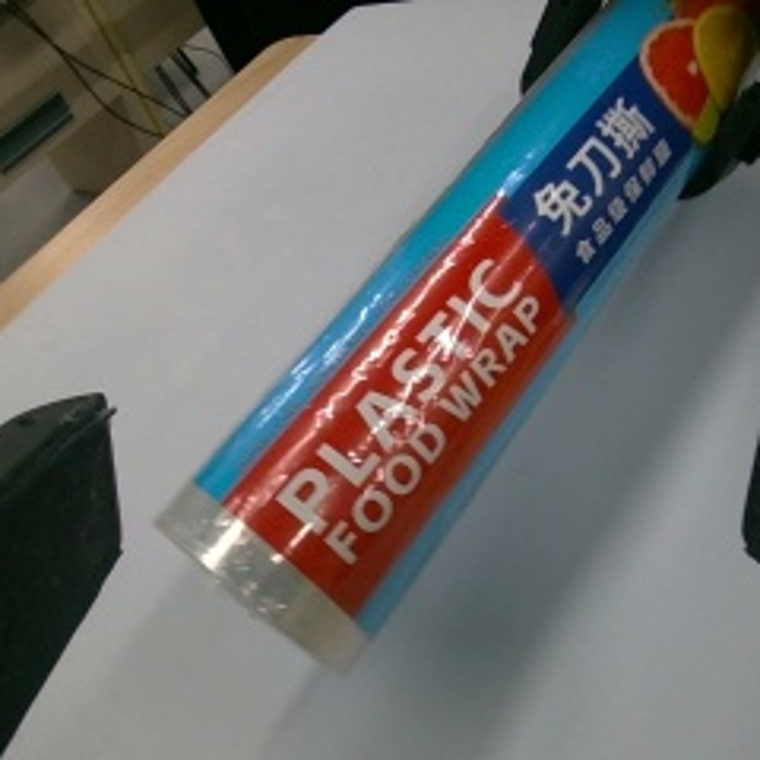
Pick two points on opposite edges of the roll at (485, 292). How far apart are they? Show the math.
Actual size: about 5.3 cm
Endpoints: (412, 229), (563, 360)
Size in the image = sqrt((563 - 412)^2 + (360 - 229)^2) = 200 px
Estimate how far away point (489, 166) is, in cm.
18.6
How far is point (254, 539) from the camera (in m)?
0.148
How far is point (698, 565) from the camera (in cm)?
20.5
